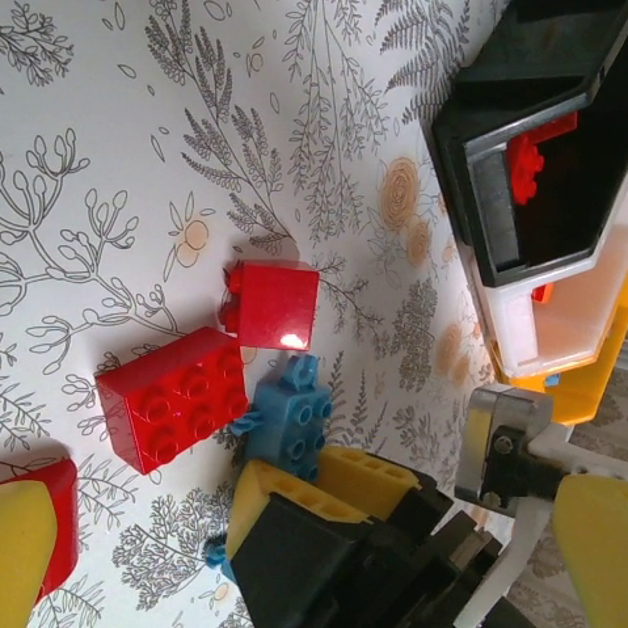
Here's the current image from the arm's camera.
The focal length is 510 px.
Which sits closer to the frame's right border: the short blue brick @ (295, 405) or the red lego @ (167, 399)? the short blue brick
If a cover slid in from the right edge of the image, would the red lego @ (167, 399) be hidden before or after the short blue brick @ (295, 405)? after
